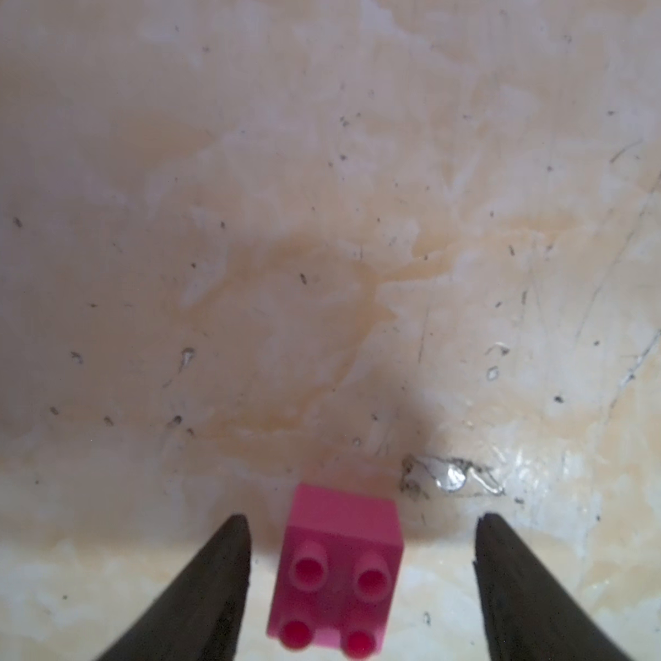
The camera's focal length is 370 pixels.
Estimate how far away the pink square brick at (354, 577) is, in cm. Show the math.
Real span ~ 3.0 cm
Edges: (280, 563), (395, 585)
Apparent span = sqrt((395 - 280)**2 + (585 - 563)**2) = 117 px
Distance from the camera = focal length * real span / apparent span = 370 * 3.0 / 117 = 9.5 cm
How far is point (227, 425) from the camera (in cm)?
11.2
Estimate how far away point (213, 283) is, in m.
0.107
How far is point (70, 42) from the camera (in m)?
0.098
